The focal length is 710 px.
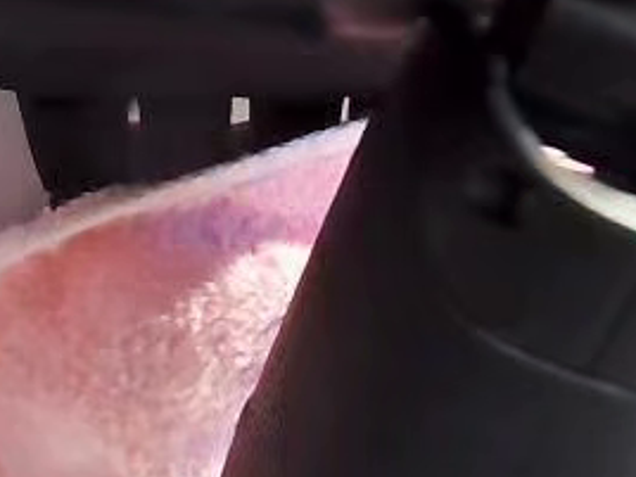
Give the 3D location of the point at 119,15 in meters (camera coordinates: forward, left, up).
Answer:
(0.061, 0.017, 0.019)

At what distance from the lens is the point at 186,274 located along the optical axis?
0.111m

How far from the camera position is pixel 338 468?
65 millimetres

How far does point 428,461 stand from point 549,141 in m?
0.028

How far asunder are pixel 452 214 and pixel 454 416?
0.056 feet

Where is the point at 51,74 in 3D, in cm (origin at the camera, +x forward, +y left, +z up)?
(7.3, 2.8, 1.7)

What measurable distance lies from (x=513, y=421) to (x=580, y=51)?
29 mm

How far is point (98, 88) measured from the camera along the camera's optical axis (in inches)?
2.98

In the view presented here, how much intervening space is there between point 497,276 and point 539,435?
0.014 meters

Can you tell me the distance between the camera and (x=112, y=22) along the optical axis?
0.202 ft

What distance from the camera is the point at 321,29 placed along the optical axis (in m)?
0.062

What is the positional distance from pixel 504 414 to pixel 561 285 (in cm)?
1.2

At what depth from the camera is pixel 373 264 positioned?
0.062 metres

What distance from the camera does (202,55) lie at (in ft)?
0.223

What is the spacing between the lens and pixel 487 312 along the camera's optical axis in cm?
5.7

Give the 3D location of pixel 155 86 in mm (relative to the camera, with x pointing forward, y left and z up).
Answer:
(76, 18, 16)

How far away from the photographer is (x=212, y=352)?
11.2 cm
